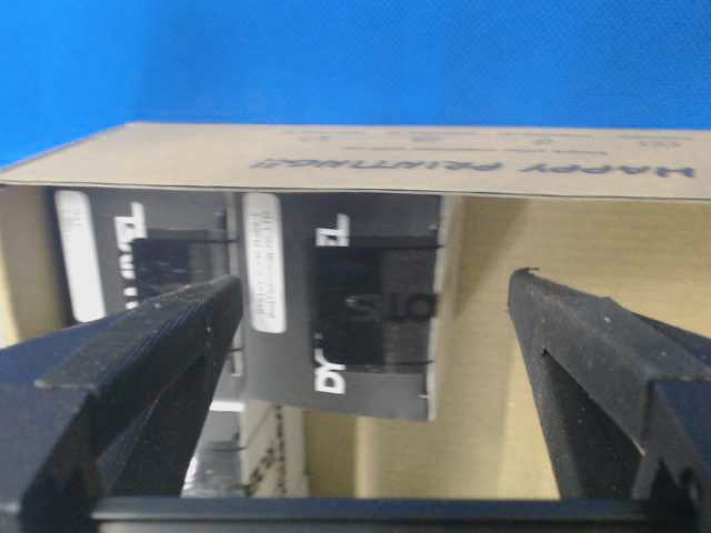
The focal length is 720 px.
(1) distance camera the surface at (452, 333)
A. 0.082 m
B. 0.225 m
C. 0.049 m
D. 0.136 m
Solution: B
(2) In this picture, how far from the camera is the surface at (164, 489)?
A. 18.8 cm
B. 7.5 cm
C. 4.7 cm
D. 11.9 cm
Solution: D
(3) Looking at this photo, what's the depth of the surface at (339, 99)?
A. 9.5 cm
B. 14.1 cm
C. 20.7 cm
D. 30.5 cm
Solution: C
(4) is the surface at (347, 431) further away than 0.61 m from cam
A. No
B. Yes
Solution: A
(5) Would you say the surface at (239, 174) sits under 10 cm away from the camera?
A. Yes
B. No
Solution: B
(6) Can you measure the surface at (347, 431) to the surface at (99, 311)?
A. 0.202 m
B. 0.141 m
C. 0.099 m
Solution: C
